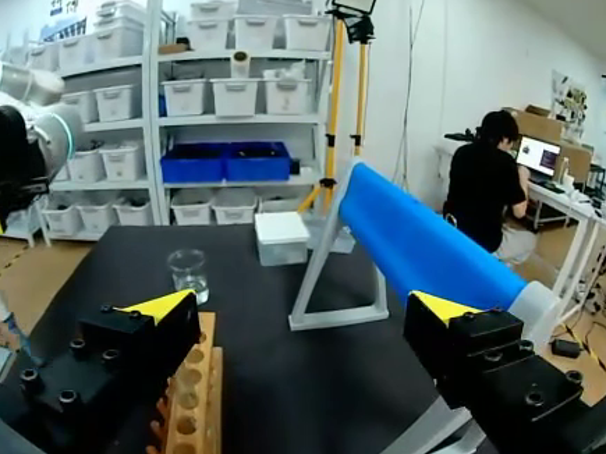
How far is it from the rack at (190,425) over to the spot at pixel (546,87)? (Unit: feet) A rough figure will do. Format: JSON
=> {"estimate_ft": 15}
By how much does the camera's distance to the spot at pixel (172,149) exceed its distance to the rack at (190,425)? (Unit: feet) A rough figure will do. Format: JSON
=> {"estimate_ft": 6}
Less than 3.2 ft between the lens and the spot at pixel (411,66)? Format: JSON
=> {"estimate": false}
